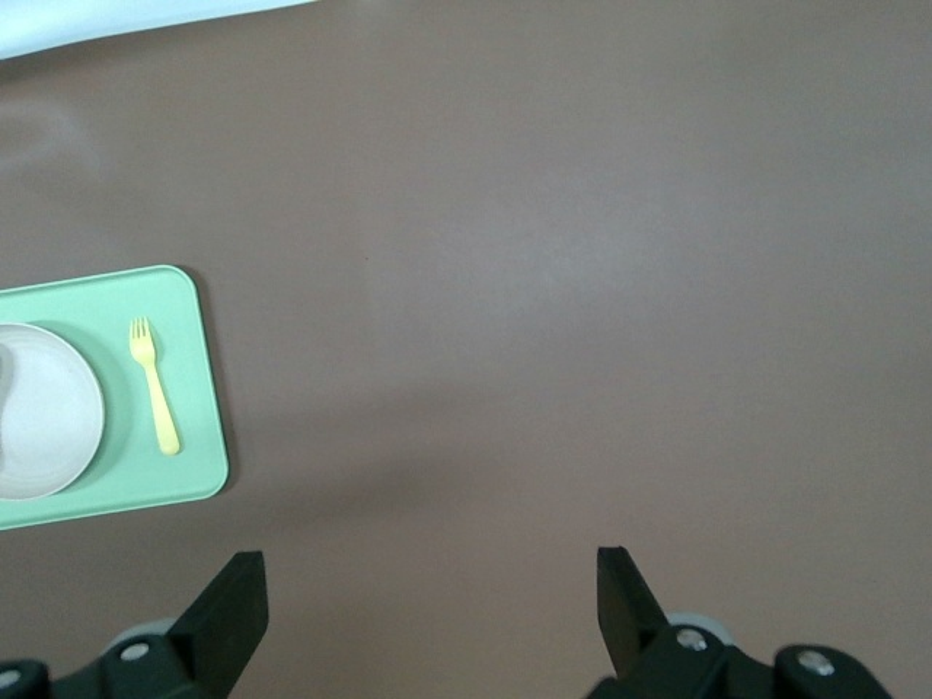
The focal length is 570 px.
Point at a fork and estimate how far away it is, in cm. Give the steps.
Position in the image: (140, 334)
Endpoints: (135, 320), (170, 455)
Apparent size = √((170 − 135)² + (455 − 320)²) = 139 px
Physical size ≈ 15.7 cm
Distance from the camera = focal length × physical size ÷ apparent size = 570 × 15.7 ÷ 139 = 64.4 cm
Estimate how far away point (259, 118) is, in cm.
61.4
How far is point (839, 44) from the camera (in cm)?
60.3
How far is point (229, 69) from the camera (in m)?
0.611
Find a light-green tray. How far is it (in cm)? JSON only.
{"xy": [92, 309], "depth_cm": 62.5}
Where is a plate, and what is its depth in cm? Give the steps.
Position in the image: (50, 389)
Endpoints: (51, 332), (51, 492)
Apparent size = 492 − 332 = 160 px
Physical size ≈ 17.8 cm
Distance from the camera = focal length × physical size ÷ apparent size = 570 × 17.8 ÷ 160 = 63.4 cm
